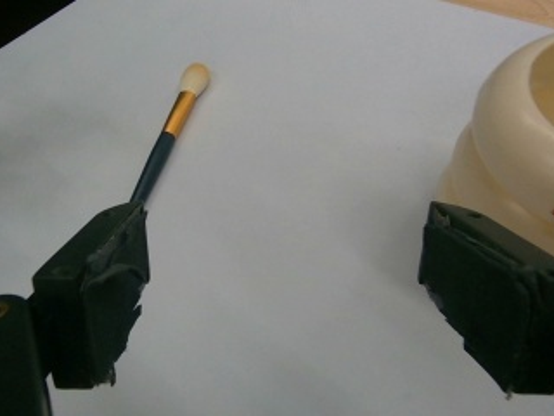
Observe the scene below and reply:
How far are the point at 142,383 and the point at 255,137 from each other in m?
0.183

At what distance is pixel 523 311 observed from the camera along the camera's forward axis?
0.224 ft

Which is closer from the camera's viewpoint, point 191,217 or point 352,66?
point 191,217

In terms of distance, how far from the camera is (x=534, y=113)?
0.475 ft

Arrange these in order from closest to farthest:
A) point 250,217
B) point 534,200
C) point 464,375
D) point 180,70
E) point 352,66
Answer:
point 534,200, point 464,375, point 250,217, point 352,66, point 180,70

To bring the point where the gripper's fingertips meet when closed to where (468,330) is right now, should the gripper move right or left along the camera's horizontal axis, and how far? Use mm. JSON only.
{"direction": "right", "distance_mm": 40}

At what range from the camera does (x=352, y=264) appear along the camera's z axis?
0.744 feet

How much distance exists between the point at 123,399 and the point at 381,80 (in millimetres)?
286

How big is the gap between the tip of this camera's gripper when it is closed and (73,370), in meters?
0.064

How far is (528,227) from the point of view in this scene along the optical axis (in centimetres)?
15.8

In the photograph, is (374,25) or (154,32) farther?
(154,32)

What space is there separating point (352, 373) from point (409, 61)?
0.809 ft

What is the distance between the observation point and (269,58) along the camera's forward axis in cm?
33.7

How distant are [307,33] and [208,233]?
0.710 feet

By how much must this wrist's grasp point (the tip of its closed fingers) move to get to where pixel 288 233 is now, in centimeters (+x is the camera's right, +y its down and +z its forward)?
(0.7, 1.0, 13.0)

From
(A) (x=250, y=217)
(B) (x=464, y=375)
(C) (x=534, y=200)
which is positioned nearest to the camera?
(C) (x=534, y=200)

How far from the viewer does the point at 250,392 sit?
0.196 meters

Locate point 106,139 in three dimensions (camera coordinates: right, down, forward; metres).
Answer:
(-0.143, -0.057, 0.305)

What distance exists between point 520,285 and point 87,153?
0.310 m

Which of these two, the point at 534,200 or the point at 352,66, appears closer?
the point at 534,200

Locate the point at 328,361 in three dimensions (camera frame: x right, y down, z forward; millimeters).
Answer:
(27, 81, 201)

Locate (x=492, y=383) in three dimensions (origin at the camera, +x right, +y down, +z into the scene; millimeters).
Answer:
(104, 85, 190)

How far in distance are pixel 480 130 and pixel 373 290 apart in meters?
0.101

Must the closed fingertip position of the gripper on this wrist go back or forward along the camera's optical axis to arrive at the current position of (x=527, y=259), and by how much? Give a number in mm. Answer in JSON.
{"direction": "back", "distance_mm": 40}

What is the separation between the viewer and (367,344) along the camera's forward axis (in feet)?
0.667

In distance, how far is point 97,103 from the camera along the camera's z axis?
1.084 ft

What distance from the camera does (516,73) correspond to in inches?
6.20
